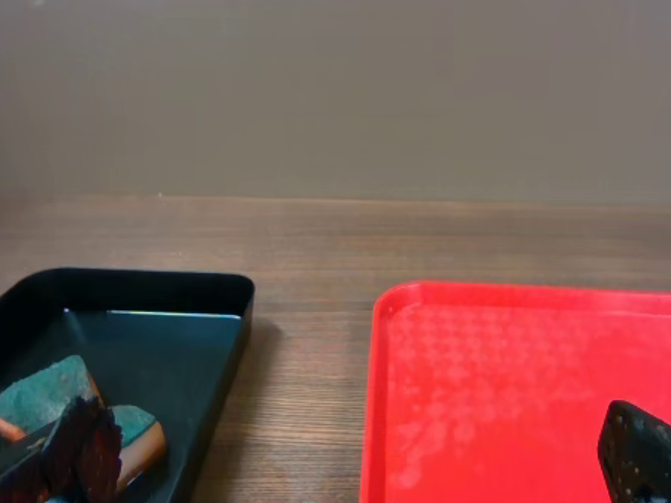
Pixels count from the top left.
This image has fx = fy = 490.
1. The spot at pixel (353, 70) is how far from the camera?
54.2 centimeters
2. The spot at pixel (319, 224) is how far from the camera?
55.7 centimeters
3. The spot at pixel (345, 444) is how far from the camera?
29.3 centimeters
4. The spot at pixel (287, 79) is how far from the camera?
55.3 centimeters
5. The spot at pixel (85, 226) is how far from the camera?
56.3 centimeters
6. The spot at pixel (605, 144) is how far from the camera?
55.9 centimeters
